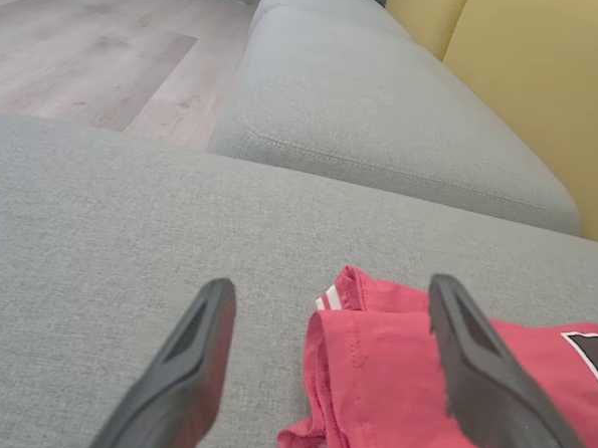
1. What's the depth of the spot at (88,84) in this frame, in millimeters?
1516 mm.
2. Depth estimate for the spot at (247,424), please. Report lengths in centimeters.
21.9 cm.
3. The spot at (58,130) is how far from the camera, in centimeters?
44.2 cm.
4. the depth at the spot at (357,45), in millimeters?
1134 mm.
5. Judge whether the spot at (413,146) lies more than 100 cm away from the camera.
No.
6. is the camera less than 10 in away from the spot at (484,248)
No.
